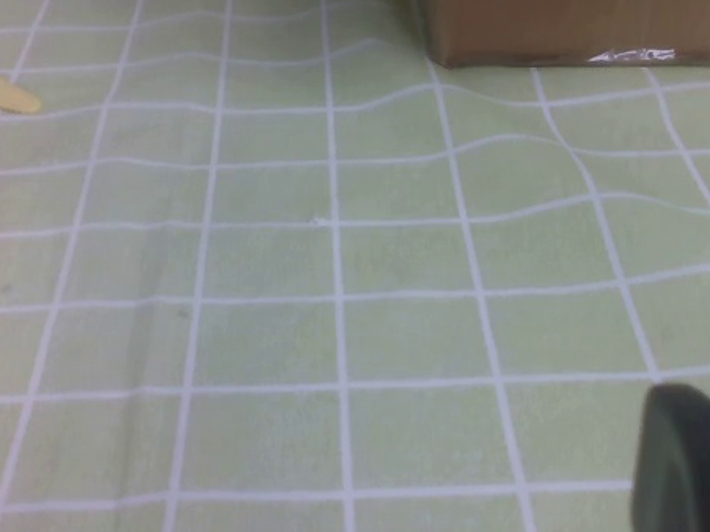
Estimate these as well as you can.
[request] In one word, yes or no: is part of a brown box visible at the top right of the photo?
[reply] Yes
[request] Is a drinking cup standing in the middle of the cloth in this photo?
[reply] No, there's no cup there.
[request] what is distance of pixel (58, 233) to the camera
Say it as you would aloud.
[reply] thirty-six centimetres
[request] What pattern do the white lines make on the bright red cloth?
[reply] The cloth is pale green rather than bright red, and its white lines make a grid.
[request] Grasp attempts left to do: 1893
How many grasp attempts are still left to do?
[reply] 1893 grasp attempts
